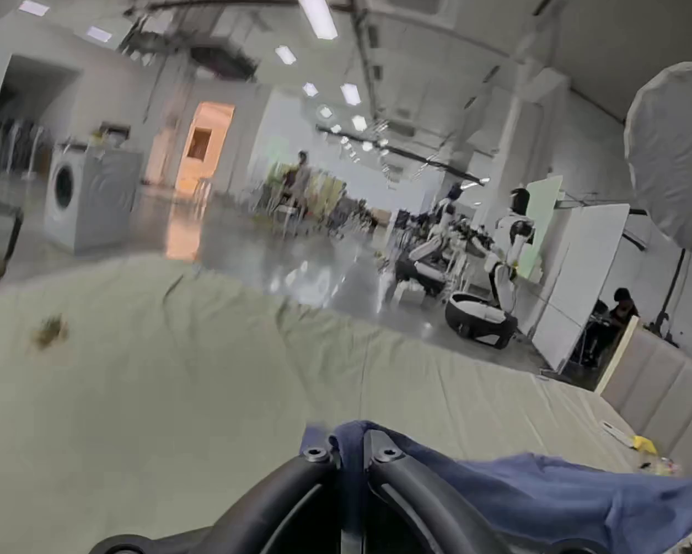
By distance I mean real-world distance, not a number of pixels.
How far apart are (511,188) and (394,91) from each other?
12.956 feet

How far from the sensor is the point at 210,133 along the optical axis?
257.28 inches

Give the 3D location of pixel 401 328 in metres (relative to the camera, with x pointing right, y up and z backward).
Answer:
(0.483, -0.440, -2.671)

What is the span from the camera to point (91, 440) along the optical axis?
0.938 ft

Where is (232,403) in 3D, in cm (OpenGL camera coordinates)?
(-18.9, -20.8, -47.3)

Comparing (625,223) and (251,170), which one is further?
(251,170)

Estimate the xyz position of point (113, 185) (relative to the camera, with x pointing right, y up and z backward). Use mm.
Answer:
(-1761, 720, -1911)

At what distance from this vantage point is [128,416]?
0.35 m

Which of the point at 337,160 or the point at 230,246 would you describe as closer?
the point at 230,246

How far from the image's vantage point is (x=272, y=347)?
2.294 feet

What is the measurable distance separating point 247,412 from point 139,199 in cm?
573.3

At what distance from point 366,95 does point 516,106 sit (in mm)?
3566

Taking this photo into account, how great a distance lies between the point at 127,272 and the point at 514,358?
9.902 feet

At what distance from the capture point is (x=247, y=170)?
6.60 meters

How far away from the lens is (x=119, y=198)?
79.73 inches

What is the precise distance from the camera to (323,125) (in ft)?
24.17

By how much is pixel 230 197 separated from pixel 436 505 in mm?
7371

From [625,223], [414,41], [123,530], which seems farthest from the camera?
[414,41]

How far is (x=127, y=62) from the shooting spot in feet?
15.61

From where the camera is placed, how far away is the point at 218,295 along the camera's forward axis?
2.862 ft

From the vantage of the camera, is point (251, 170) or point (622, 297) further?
point (251, 170)

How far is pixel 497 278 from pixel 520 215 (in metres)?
0.66

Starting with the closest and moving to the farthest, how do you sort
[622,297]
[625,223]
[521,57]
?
[625,223] → [622,297] → [521,57]
